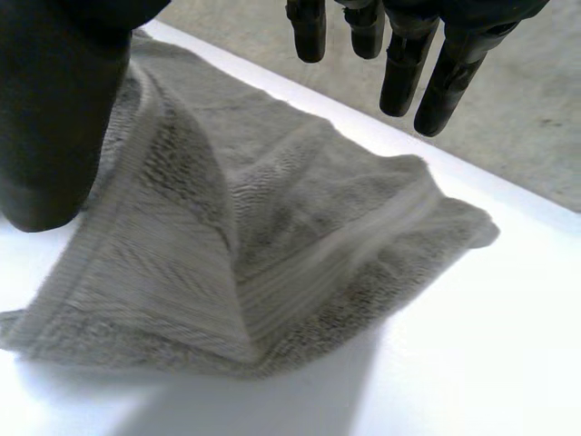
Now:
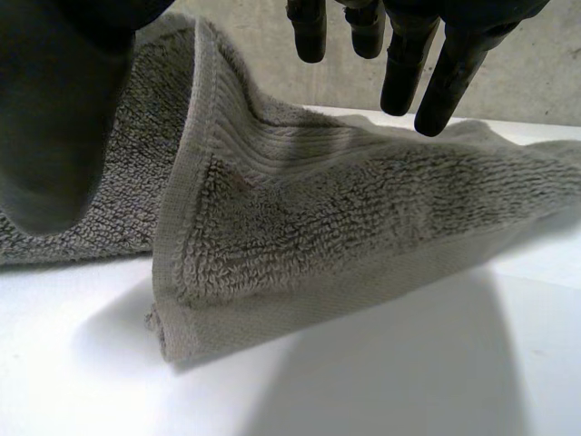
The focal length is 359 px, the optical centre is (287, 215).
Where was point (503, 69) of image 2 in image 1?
[481, 114]
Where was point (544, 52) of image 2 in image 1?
[519, 111]
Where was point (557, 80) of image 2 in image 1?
[522, 141]
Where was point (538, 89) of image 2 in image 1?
[504, 143]
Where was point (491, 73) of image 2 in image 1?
[470, 113]
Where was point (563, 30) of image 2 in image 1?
[541, 98]
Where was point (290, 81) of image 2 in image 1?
[290, 55]
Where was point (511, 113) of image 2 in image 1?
[474, 156]
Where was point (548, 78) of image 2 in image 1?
[515, 136]
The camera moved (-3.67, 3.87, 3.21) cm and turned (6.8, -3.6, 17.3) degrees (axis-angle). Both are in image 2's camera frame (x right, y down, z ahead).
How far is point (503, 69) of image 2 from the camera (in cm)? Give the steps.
Match in image 1: (481, 114)
Lens distortion: small
Corrected for the turn = (481, 114) rotated by (-6.8, 3.6, -17.3) degrees = (470, 100)
Parallax in x = 470 − 503 = -33 px
Pixels from centre = 470 − 287 = 183 px
Depth = (focal length × move right − pixels from centre × move ahead) ÷ parallax = (359 × (-3.67) − 183 × 3.21) ÷ (-33) = (-1317.53 − 587.43) ÷ (-33) = -1904.96 ÷ (-33) = 57.7 cm
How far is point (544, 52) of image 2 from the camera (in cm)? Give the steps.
Match in image 1: (519, 111)
Lens distortion: small
Corrected for the turn = (519, 111) rotated by (-6.8, 3.6, -17.3) degrees = (506, 85)
Parallax in x = 506 − 544 = -38 px
Pixels from centre = 506 − 287 = 219 px
Depth = (focal length × move right − pixels from centre × move ahead) ÷ parallax = (359 × (-3.67) − 219 × 3.21) ÷ (-38) = (-1317.53 − 702.99) ÷ (-38) = -2020.52 ÷ (-38) = 53.2 cm
